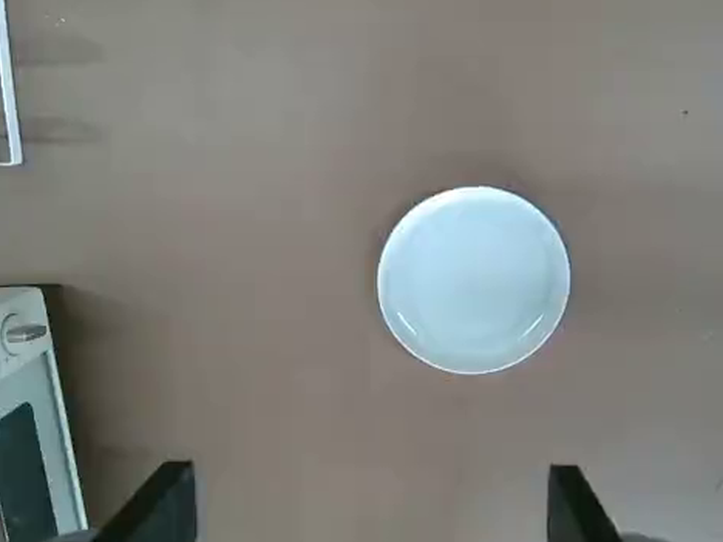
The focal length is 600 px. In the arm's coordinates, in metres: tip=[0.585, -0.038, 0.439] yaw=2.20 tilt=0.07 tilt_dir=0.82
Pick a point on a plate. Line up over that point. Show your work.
Plate: pixel (475, 261)
Going straight down, the gripper lands at: (400, 242)
Offset right in the image: about 0.073 m
Offset up in the image: about -0.021 m
Image right, in the arm's axes = (cos(yaw), sin(yaw)) = (cos(2.20), sin(2.20)) = (-0.589, 0.808)
Image up, in the arm's axes = (-sin(yaw), cos(yaw)) = (-0.808, -0.589)
Move = offset right * image right + offset up * image up = 0.073 * (-0.589, 0.808) + (-0.021) * (-0.808, -0.589) = (-0.026, 0.071) m
New position = tip + move = (0.585, -0.038) + (-0.026, 0.071) = (0.559, 0.033) m
Distance to move = sqrt((-0.026)^2 + 0.071^2) = 0.076 m
Already lined up (within 0.02 m)? 0.076 >= 0.02, so no
